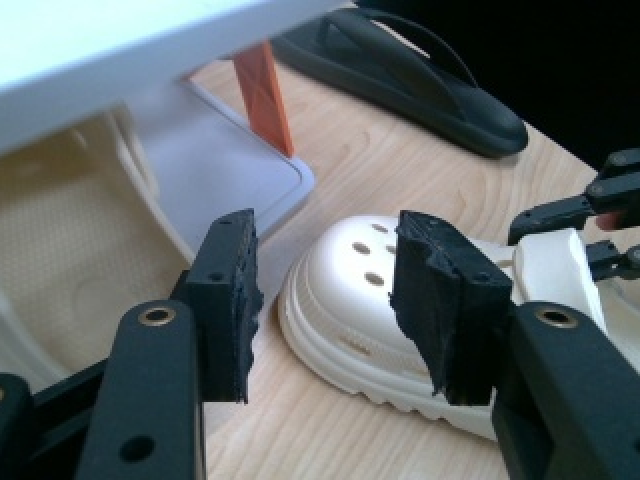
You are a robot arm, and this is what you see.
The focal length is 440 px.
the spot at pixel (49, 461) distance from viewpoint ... 5.7 cm
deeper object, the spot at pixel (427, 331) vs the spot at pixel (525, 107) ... the spot at pixel (525, 107)
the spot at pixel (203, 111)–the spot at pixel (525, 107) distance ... 42.4 cm
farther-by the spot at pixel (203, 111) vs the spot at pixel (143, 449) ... 27.6 cm
